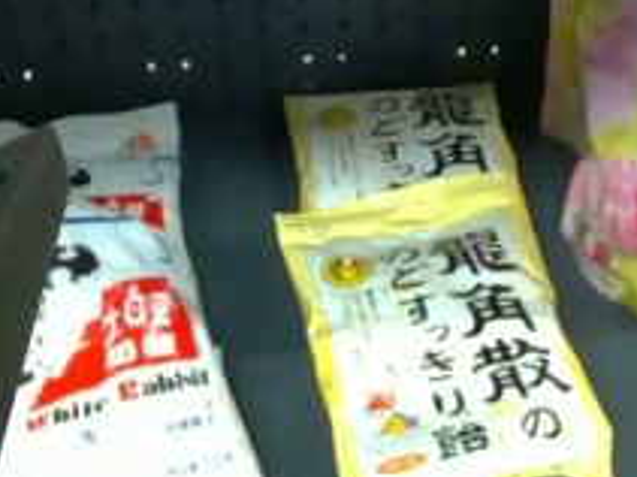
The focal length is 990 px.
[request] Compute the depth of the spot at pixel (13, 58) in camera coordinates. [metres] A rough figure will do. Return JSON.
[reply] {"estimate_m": 0.59}
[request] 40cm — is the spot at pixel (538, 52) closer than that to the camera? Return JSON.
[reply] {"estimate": false}
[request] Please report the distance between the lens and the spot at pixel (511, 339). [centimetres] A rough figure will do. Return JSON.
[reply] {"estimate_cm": 47}
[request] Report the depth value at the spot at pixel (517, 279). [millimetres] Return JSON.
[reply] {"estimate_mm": 503}
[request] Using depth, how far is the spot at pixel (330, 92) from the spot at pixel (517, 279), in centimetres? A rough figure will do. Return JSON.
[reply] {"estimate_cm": 19}
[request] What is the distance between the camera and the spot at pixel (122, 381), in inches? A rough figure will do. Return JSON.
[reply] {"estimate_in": 17}
